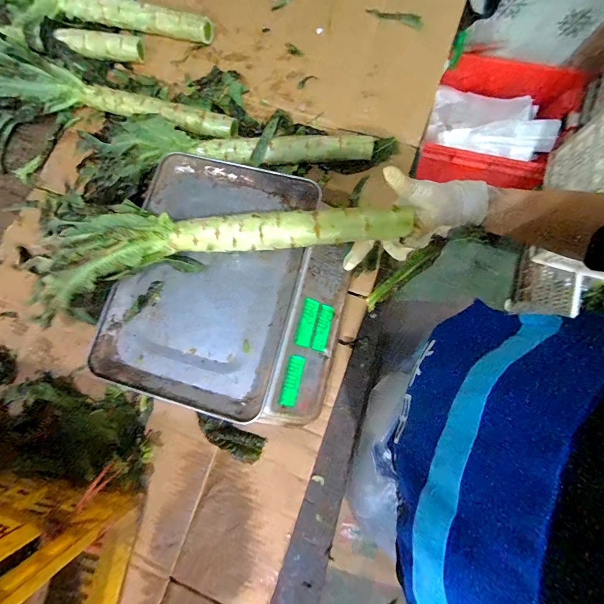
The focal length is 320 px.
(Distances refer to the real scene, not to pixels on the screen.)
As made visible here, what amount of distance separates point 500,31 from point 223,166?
1.19 metres

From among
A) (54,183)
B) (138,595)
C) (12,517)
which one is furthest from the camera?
(54,183)

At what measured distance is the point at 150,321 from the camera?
406mm

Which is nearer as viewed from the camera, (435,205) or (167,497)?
(435,205)

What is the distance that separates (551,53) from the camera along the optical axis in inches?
41.37

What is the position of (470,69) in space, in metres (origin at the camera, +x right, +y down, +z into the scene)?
(0.633, -0.885, 1.199)

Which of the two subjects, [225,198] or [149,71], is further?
[149,71]

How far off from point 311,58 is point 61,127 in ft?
1.63

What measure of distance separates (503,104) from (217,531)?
1.48 meters

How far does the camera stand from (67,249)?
357 millimetres

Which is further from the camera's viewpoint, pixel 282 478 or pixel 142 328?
pixel 282 478

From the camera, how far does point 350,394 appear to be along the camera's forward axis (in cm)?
51.4

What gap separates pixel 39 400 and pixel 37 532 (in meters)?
0.20

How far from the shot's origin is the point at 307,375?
18.14 inches

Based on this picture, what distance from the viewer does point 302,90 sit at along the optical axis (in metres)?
0.59

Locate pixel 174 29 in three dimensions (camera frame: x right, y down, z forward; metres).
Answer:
(-0.241, -0.512, 0.555)

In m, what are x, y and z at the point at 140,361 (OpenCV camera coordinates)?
(-0.206, 0.075, 0.393)

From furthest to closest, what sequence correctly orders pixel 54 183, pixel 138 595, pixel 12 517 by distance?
pixel 54 183
pixel 138 595
pixel 12 517

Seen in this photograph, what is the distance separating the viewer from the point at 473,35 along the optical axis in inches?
42.56

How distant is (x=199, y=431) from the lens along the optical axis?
0.50m

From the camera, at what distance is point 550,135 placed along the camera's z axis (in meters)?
1.05

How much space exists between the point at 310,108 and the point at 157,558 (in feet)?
2.59

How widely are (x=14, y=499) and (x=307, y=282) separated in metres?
0.47
